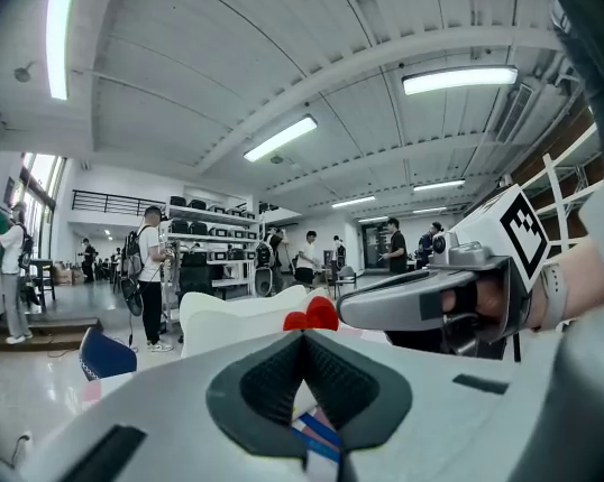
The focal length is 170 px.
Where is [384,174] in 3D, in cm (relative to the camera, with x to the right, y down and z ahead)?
(202.0, -165.0, 380.7)

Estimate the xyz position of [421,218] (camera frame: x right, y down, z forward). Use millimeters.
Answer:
(4045, -807, 5076)

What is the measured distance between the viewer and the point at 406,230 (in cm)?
523.7

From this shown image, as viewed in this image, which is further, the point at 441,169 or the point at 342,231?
the point at 342,231

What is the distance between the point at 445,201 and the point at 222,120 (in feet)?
20.984

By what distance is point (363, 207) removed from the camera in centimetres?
529.1

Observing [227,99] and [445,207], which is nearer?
[227,99]

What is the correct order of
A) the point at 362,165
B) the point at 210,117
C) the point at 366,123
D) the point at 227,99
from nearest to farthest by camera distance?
the point at 227,99 → the point at 210,117 → the point at 366,123 → the point at 362,165

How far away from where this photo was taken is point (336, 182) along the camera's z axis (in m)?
4.270

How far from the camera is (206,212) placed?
273.8 cm

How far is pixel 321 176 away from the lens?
12.290ft

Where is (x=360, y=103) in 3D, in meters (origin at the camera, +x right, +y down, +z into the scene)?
(0.780, -1.821, 1.840)

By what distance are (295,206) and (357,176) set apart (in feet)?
6.948

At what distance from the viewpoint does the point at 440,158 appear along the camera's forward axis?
9.444ft

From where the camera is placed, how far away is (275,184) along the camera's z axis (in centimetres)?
435.8

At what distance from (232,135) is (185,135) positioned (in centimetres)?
78.8

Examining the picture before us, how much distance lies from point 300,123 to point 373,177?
2.861 m

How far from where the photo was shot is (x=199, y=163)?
9.449ft

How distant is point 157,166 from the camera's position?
2431mm

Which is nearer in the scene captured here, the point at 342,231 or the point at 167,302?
the point at 167,302

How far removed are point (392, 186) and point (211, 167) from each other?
15.396ft

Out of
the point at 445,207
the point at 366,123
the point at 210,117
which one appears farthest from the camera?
the point at 445,207

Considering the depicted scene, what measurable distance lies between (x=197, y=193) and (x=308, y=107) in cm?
829.9
